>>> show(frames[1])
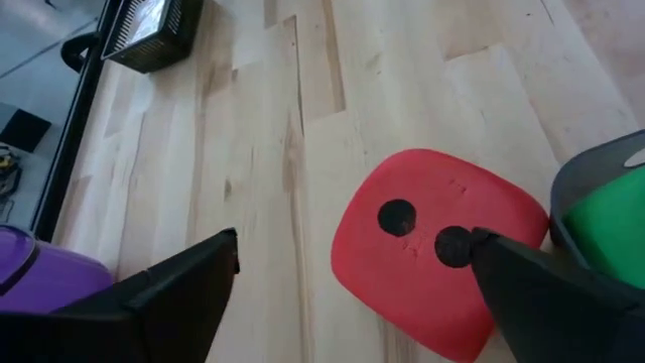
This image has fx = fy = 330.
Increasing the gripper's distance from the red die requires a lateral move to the left.
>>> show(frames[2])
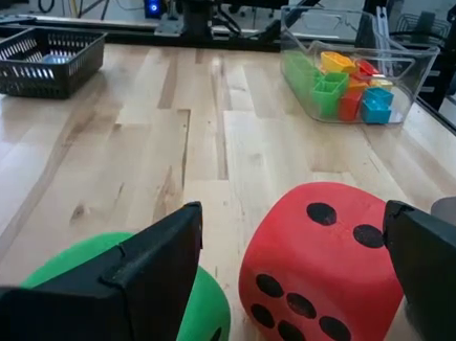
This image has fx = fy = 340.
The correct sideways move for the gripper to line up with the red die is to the right.
